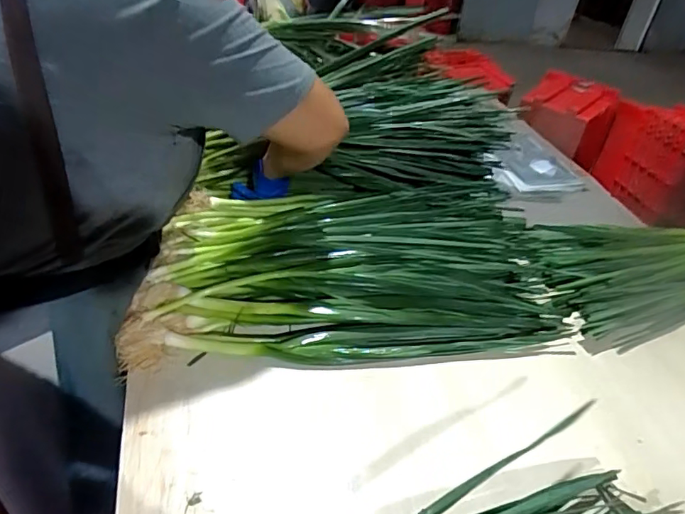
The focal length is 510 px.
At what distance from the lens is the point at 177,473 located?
55.8cm

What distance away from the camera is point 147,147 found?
0.551 m

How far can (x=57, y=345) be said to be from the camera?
60.7cm

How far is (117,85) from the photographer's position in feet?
1.638

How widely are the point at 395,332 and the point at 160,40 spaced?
46.4 centimetres

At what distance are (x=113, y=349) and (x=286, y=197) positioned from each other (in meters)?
0.380

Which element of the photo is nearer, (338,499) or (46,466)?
(338,499)

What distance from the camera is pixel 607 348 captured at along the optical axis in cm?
78.1

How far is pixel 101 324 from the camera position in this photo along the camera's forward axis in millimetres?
633

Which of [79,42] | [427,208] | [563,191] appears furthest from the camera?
[563,191]

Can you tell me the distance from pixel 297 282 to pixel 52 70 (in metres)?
0.381

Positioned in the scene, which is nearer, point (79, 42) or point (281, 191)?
point (79, 42)

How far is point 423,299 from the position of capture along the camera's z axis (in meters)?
0.750

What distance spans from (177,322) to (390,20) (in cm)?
81.9

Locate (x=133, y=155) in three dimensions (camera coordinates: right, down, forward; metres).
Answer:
(-0.221, -0.107, 0.544)

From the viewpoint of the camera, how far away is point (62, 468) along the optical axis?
0.707m

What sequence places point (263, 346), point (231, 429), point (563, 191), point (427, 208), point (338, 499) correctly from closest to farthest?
1. point (338, 499)
2. point (231, 429)
3. point (263, 346)
4. point (427, 208)
5. point (563, 191)

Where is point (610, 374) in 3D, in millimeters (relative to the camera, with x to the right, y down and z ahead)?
(399, 175, 740)

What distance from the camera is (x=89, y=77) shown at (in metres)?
0.484

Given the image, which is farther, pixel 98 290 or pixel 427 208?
pixel 427 208

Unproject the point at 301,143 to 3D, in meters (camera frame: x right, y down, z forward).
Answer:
(-0.051, -0.140, 0.637)

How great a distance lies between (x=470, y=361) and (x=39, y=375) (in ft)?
1.874

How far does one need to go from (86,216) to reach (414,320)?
1.467 feet
